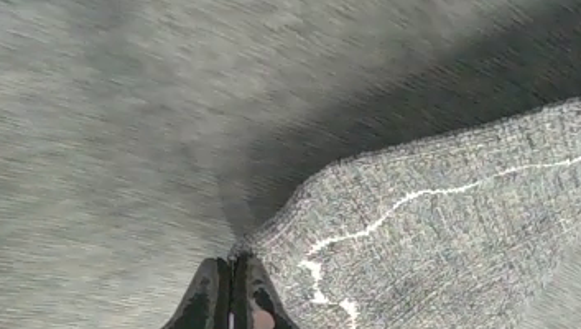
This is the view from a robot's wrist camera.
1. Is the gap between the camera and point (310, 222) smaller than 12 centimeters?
nope
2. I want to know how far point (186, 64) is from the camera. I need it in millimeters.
146 millimeters
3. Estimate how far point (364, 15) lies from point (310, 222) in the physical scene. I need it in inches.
1.9 inches
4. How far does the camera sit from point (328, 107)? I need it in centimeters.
15.9 centimeters
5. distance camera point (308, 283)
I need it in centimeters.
17.8 centimeters
